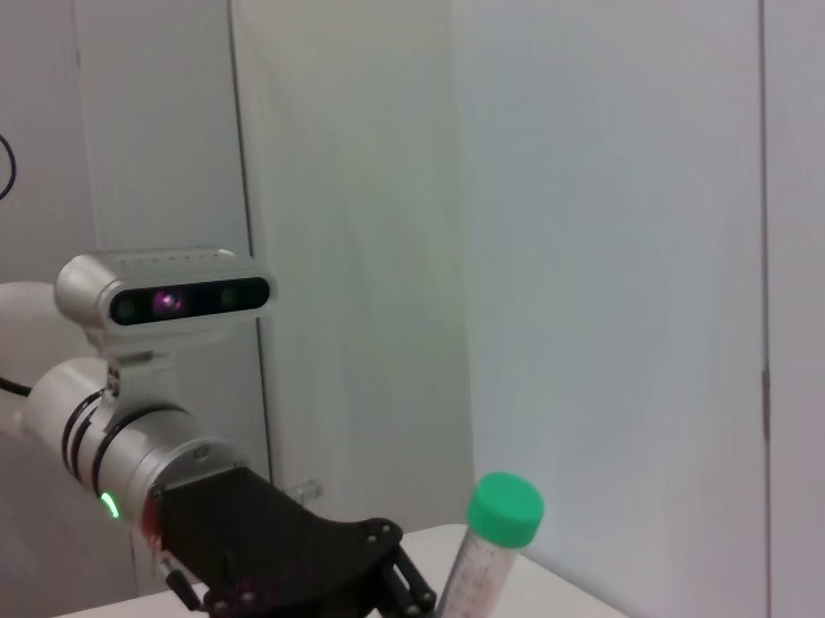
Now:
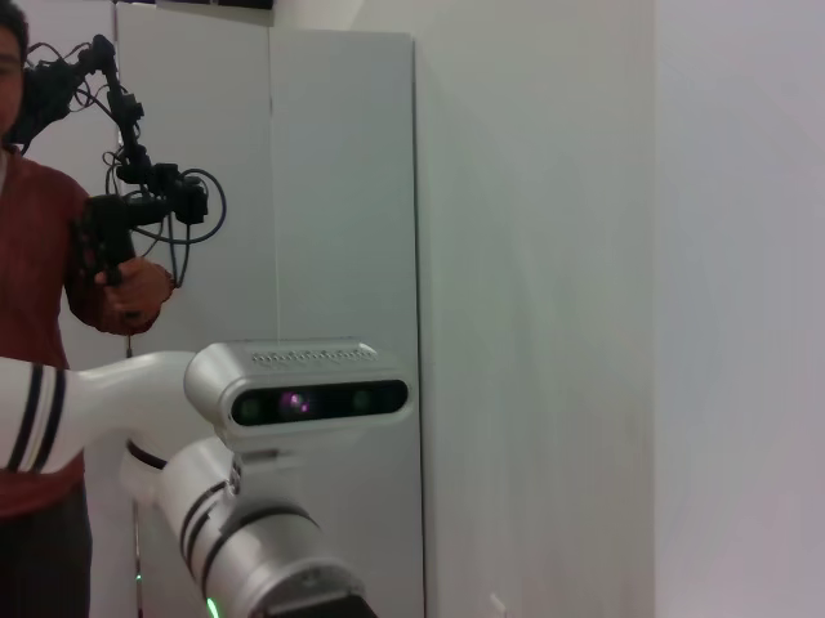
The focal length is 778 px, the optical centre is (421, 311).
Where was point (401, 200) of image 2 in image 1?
[227, 155]
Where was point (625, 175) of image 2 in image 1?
[439, 121]
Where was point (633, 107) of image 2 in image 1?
[442, 55]
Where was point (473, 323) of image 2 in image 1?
[308, 275]
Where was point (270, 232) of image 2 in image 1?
[86, 192]
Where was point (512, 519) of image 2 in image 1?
[357, 457]
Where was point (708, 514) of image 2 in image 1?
[519, 413]
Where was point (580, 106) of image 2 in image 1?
[395, 55]
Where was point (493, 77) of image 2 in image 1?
[310, 28]
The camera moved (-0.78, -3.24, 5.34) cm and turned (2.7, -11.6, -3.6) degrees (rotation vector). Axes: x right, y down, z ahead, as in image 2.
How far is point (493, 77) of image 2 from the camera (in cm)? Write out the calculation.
Match in image 1: (310, 28)
Lens distortion: small
Without the rotation = (310, 28) rotated by (-2.7, 11.6, 3.6) degrees = (485, 69)
Parallax in x = 485 - 493 = -8 px, too small to triangulate
Depth ~ 158.6 cm
